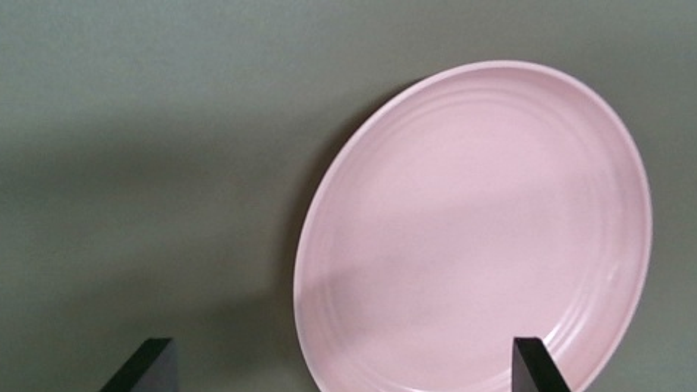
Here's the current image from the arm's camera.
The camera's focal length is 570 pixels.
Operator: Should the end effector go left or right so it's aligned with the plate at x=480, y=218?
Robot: Right, I think.
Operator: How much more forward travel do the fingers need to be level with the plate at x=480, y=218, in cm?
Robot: 13.2 centimeters or so.
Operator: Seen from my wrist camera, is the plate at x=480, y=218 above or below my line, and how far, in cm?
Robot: Estimate: 0.8 centimeters up.
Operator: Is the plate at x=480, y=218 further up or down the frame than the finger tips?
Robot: In the frame, the plate at x=480, y=218 appears further up.
